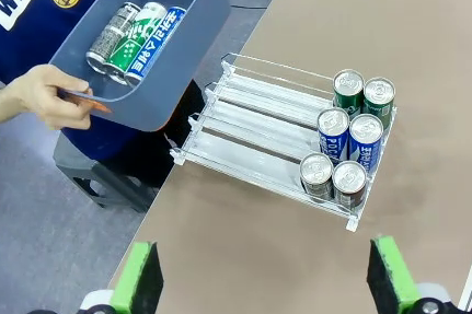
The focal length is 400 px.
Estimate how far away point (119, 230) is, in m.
1.678
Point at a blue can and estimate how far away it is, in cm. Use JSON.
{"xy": [333, 120], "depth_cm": 60.3}
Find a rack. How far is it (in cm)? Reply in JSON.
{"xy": [255, 129], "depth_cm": 77.7}
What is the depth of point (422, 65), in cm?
78.0
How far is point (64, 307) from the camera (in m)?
1.525
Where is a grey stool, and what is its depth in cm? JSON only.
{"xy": [126, 192], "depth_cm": 154.7}
